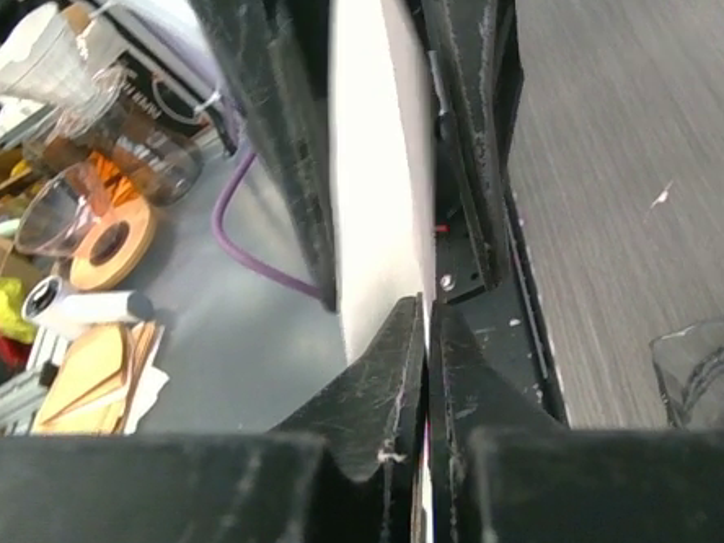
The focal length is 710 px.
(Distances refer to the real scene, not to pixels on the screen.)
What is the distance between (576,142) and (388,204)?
0.427 metres

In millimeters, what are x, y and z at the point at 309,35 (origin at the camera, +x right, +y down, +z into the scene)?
(-13, -61, 182)

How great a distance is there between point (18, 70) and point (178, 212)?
22.1 cm

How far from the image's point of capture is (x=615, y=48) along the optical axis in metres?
0.550

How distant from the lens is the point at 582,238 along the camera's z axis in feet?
1.552

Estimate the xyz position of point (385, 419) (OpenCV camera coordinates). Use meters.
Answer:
(0.003, 0.017, 0.083)

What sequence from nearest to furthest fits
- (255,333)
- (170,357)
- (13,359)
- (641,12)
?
(641,12) < (255,333) < (170,357) < (13,359)

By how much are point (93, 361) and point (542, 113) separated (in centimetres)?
48.9

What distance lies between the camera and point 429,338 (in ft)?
0.391

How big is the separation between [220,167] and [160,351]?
0.792 feet

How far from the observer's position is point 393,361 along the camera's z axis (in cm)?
10.5

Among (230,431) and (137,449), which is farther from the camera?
(230,431)

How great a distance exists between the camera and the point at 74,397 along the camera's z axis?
28.03 inches

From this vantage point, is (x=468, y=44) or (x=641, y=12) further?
(x=641, y=12)

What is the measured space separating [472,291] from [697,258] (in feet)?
0.509

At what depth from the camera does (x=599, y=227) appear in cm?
46.8

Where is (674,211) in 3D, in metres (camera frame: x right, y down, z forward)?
(0.204, -0.039, 0.438)

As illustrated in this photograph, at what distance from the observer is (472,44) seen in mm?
157

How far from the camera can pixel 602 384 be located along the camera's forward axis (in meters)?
0.410

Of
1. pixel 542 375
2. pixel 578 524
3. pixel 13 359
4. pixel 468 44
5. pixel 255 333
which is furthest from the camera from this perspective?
pixel 13 359

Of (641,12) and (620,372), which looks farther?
(641,12)

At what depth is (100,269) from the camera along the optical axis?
2.671 feet

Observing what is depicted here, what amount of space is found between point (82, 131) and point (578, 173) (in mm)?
536
